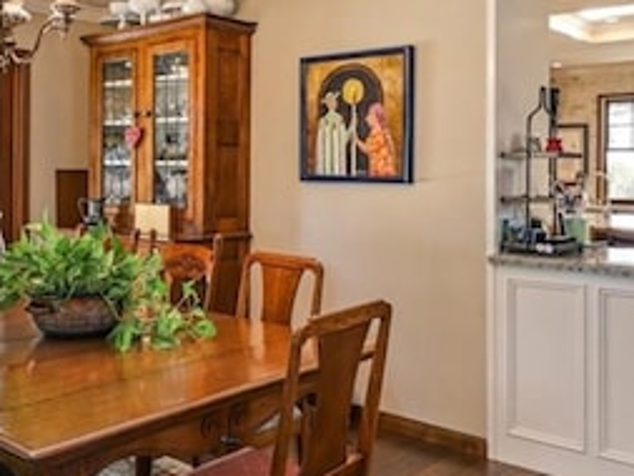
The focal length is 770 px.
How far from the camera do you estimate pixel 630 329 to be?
347cm

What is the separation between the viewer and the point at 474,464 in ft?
12.6

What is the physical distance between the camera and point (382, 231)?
4185 millimetres

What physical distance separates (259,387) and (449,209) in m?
2.05

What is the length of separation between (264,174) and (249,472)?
2516 mm

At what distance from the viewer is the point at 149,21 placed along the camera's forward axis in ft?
14.8

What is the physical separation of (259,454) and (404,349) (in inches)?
72.7

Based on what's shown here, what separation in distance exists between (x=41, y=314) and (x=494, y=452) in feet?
7.58

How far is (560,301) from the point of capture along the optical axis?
364cm

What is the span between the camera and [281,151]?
14.8ft

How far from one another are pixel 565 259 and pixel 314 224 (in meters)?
1.39

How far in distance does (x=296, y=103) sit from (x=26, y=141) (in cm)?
186

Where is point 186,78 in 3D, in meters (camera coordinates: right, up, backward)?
(-0.78, 0.94, -4.39)

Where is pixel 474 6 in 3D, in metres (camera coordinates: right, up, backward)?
(0.75, 1.13, -3.74)

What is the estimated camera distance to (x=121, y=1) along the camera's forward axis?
487 centimetres

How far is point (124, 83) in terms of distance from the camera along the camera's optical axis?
472cm

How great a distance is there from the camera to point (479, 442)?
13.0ft

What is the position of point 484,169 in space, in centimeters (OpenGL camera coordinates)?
(78, 35, -380)
